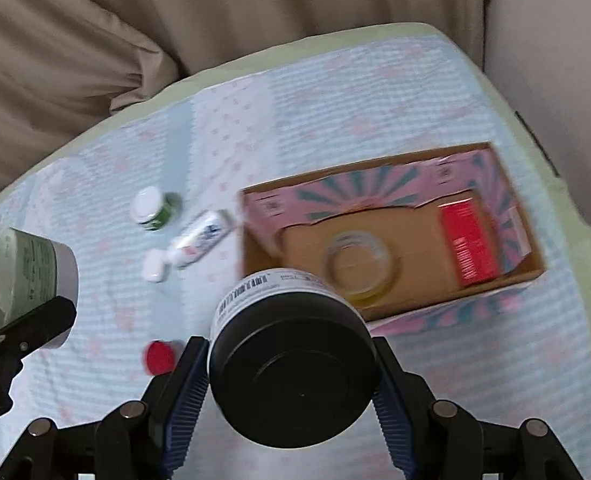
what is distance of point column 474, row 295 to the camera 0.272 m
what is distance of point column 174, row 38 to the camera 0.673 m
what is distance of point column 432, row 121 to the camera 0.476 m
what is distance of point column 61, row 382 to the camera 0.443 m
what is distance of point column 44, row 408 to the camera 0.425 m
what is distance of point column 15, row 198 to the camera 0.765 m
